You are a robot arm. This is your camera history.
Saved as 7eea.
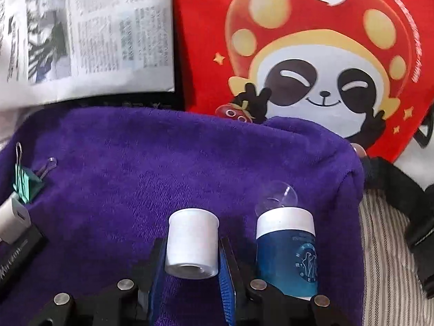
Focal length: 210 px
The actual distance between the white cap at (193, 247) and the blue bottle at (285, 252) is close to 4.6 cm.
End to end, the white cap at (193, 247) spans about 3.9 cm.
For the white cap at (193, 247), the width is 2.7 cm.
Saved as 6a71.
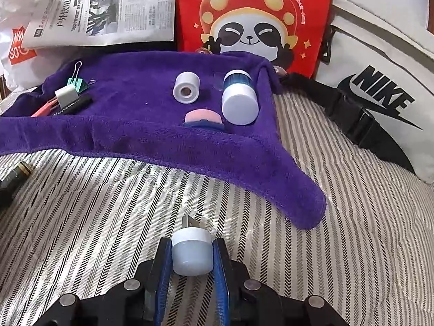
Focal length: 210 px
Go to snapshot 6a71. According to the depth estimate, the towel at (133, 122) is 15.0 cm from the camera.
